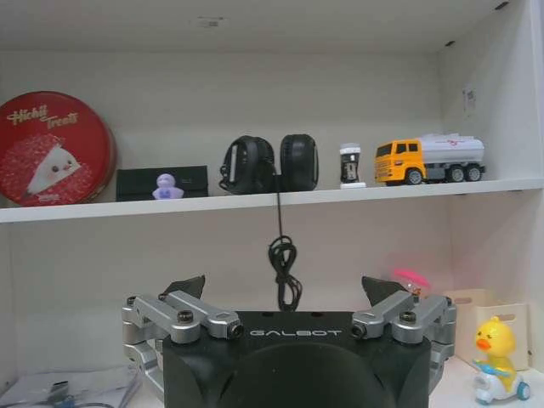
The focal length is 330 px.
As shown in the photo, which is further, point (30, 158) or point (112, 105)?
point (112, 105)

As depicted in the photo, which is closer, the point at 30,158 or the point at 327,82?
the point at 30,158

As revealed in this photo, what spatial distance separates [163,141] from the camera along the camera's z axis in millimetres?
702

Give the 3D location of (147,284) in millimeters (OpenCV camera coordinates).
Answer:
(-254, 164, 696)

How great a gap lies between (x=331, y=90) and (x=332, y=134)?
0.102m

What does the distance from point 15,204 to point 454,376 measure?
0.870 metres

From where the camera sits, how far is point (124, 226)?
69.0cm

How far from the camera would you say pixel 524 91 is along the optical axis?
0.585 m

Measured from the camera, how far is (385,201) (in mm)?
777

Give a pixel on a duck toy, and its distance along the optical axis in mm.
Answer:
[497,358], 515 mm

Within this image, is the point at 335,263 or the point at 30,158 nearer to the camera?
the point at 30,158

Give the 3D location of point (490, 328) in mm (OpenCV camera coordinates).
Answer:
(351, 193, 521)

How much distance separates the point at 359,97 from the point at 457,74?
0.719ft

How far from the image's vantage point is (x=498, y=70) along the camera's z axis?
0.636 metres

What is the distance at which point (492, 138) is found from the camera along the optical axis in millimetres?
659

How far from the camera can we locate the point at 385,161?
2.004 ft

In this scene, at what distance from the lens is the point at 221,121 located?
0.721 m

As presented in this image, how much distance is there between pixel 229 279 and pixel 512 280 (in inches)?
22.10
